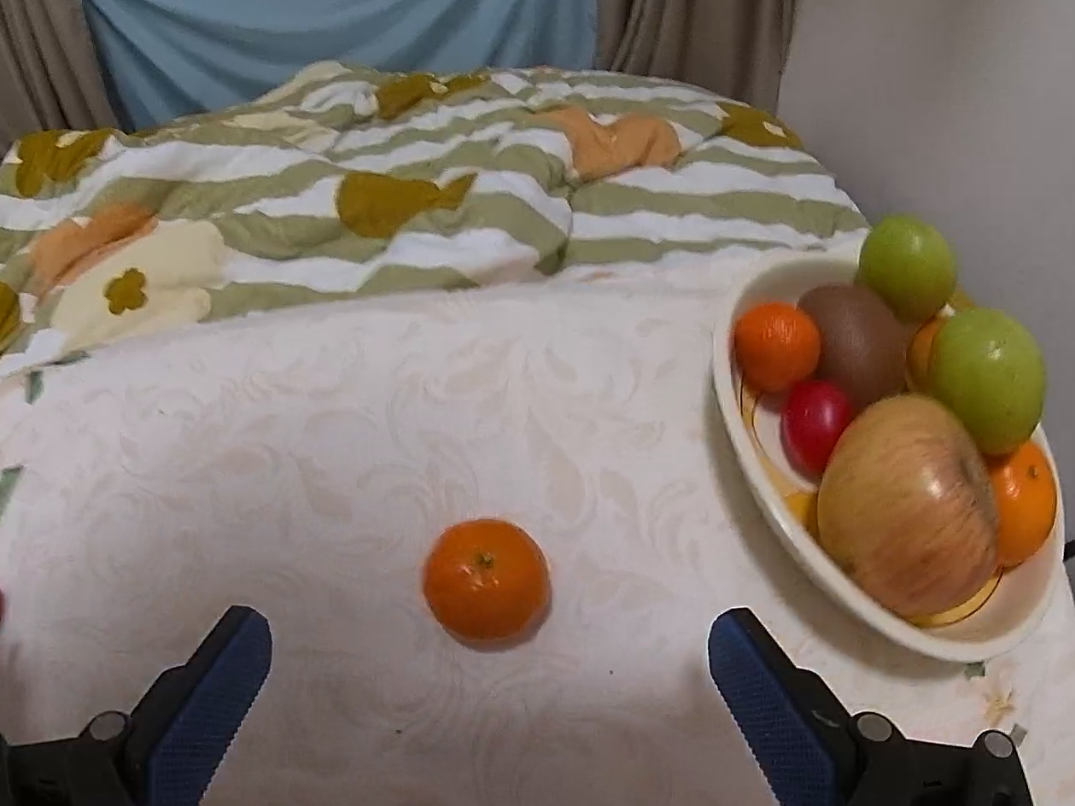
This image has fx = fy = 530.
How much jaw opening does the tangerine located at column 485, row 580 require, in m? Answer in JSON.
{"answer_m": 0.037}

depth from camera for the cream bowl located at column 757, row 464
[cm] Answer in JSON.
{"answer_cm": 15.1}

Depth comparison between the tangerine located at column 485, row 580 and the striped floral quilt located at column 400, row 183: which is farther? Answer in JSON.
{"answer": "striped floral quilt"}

